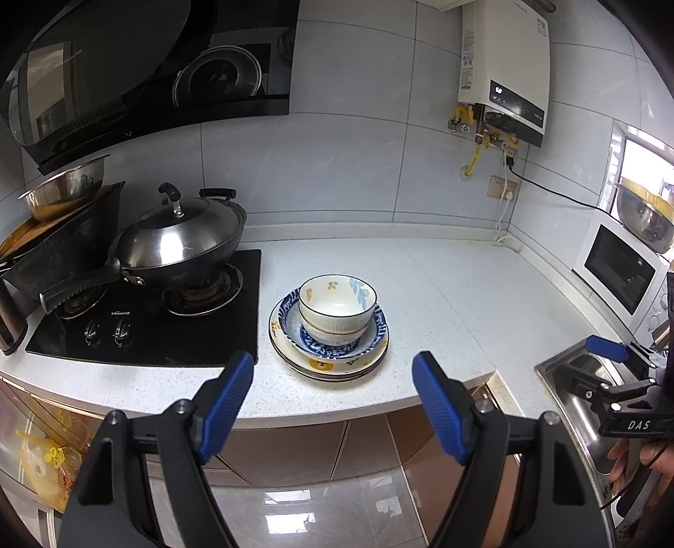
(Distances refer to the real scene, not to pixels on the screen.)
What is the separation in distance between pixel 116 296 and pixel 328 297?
53.2 centimetres

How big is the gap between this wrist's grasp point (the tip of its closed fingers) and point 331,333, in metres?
0.211

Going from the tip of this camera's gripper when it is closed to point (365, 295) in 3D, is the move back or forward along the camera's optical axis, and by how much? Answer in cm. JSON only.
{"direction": "forward", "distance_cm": 26.8}

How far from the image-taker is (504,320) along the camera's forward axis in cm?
52.2

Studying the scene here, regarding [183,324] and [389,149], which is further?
[389,149]

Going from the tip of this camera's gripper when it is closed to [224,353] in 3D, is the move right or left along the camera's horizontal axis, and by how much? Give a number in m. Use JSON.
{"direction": "left", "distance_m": 0.185}

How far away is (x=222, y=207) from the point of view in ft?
1.573

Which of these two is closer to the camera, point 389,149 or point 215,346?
point 215,346

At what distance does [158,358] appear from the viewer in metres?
0.366

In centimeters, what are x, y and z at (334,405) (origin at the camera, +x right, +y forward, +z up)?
(0.1, 34.7, -17.7)

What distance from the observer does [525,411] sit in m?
0.325

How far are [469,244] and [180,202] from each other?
2.954 ft

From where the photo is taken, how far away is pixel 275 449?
1.452 feet

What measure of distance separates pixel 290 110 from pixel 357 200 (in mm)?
328

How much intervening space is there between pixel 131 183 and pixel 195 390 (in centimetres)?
62.7

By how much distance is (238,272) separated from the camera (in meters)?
0.586

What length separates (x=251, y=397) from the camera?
34.5cm

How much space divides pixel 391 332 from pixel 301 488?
812mm

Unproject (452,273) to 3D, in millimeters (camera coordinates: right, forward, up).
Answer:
(329, 667, 28)

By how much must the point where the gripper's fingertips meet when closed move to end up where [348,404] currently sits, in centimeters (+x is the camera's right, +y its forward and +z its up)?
(2.1, 21.9, -14.2)

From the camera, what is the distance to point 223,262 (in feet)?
1.468

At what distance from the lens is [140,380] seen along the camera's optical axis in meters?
0.326

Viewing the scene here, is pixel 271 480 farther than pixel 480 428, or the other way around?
pixel 271 480

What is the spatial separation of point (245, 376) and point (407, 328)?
1.401ft

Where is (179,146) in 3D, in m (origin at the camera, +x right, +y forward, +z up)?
(-0.412, 0.531, 0.368)

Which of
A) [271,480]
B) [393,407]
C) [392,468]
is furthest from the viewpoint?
[392,468]

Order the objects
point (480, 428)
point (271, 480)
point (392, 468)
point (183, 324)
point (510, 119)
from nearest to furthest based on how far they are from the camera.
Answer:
point (480, 428), point (183, 324), point (510, 119), point (271, 480), point (392, 468)
